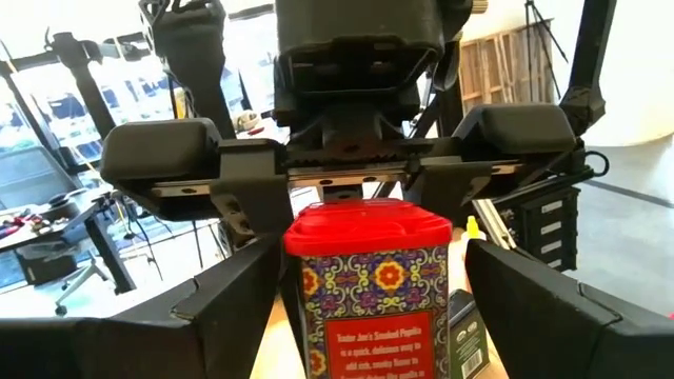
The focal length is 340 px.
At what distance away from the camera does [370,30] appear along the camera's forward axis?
0.098m

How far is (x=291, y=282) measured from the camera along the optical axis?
0.416ft

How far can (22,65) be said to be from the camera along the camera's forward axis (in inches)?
94.12

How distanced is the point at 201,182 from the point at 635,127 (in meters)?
3.542

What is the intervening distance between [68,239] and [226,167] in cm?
285.2

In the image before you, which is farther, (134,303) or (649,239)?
(649,239)

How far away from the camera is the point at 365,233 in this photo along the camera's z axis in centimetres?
9.1

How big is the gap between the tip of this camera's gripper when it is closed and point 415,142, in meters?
0.061

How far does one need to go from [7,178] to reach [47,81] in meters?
0.770

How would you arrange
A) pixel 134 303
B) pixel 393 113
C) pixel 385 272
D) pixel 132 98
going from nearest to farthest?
1. pixel 385 272
2. pixel 393 113
3. pixel 134 303
4. pixel 132 98

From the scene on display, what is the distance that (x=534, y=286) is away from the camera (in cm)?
7.3

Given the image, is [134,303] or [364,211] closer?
[364,211]

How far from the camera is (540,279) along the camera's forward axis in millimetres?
75

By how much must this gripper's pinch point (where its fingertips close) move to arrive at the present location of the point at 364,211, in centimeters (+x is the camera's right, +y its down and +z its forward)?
(-0.2, -1.3, 0.4)

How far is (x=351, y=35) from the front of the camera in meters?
0.098

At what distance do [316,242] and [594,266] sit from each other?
78.22 inches

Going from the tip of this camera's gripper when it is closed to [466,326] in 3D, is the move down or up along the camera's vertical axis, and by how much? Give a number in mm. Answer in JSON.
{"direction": "down", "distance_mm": 107}

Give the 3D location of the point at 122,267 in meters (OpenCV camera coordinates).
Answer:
(-1.235, 0.426, 1.920)

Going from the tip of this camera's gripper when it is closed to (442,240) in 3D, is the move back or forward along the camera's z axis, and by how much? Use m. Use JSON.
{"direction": "back", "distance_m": 0.017}

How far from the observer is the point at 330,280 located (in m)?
0.090

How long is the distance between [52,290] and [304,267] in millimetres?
3482

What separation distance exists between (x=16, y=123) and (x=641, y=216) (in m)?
4.155

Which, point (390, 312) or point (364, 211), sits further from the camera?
point (364, 211)

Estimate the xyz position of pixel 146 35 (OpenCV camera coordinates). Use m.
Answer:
(-0.220, -0.180, 0.384)

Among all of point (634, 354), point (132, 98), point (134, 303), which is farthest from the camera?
point (132, 98)

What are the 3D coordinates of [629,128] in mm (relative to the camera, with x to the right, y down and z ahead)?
(2319, -514, 2705)

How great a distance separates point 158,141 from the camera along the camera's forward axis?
126 millimetres
